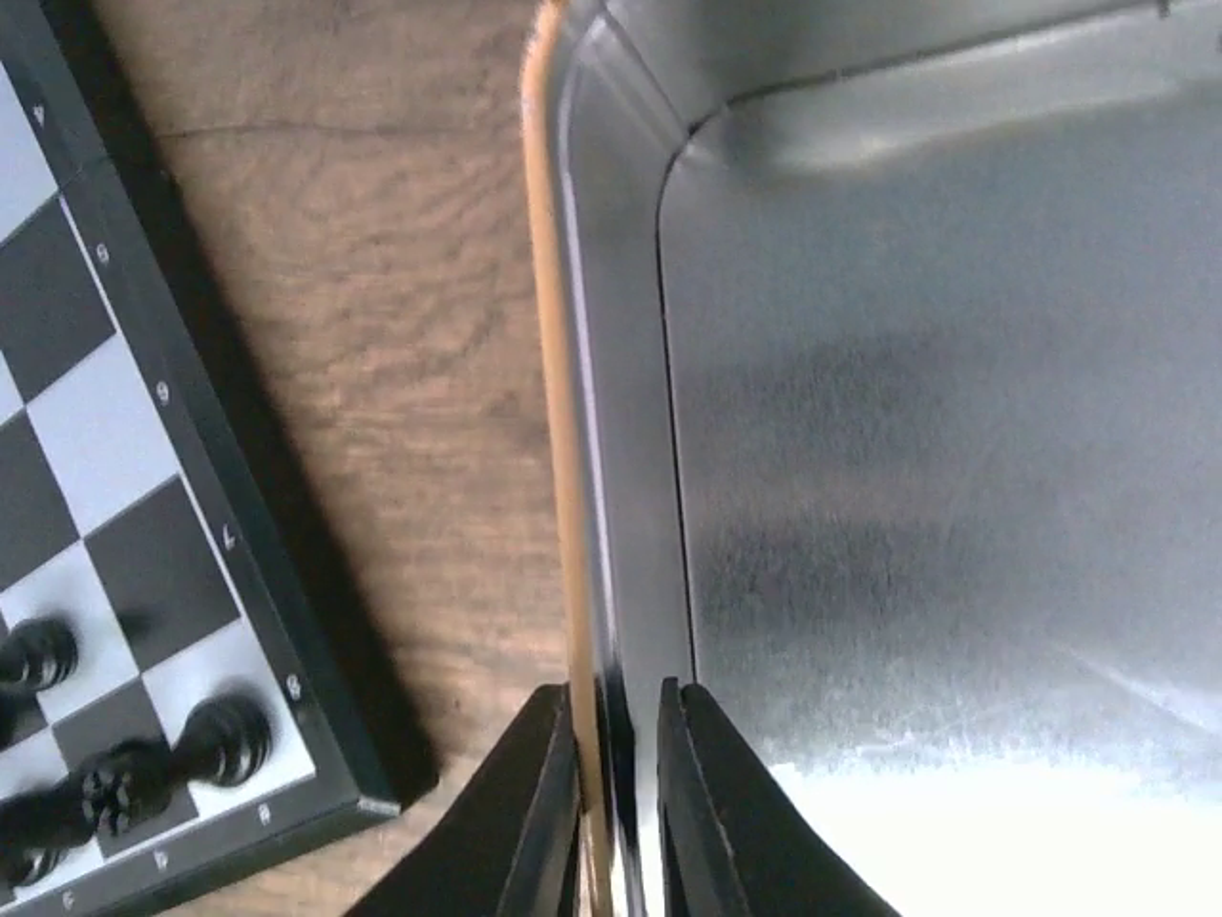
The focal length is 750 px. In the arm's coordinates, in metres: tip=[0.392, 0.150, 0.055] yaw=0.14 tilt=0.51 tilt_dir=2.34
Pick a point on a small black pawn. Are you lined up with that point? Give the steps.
Small black pawn: at (41, 658)
Where the gripper would land: (619, 727)
Error right in the picture ≈ -0.133 m
Error up in the picture ≈ -0.010 m, after correcting for the viewing angle (in raw pixels, the point is above the landing spot)
Picture right, in the arm's axes = (cos(yaw), sin(yaw)) = (cos(0.14), sin(0.14)) = (0.990, 0.140)
Picture up, in the arm's axes = (-sin(yaw), cos(yaw)) = (-0.140, 0.990)
Move = error right * picture right + error up * picture up = -0.133 * (0.990, 0.140) + (-0.010) * (-0.140, 0.990) = (-0.130, -0.029) m
New position = tip + move = (0.392, 0.150) + (-0.130, -0.029) = (0.262, 0.121) m
Distance to move = sqrt((-0.130)^2 + (-0.029)^2) = 0.133 m
Lined up (within 0.02 m)? 0.133 >= 0.02, so no
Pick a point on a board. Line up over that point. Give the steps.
Board: at (138, 533)
Where the gripper would land: (619, 727)
Error right in the picture ≈ -0.111 m
Error up in the picture ≈ 0.017 m
Picture right, in the arm's axes = (cos(yaw), sin(yaw)) = (cos(0.14), sin(0.14)) = (0.990, 0.140)
Picture up, in the arm's axes = (-sin(yaw), cos(yaw)) = (-0.140, 0.990)
Move = error right * picture right + error up * picture up = -0.111 * (0.990, 0.140) + 0.017 * (-0.140, 0.990) = (-0.112, 0.001) m
New position = tip + move = (0.392, 0.150) + (-0.112, 0.001) = (0.280, 0.151) m
Distance to move = sqrt((-0.112)^2 + 0.001^2) = 0.112 m
Lined up before the move (within 0.02 m)? 0.112 >= 0.02, so no
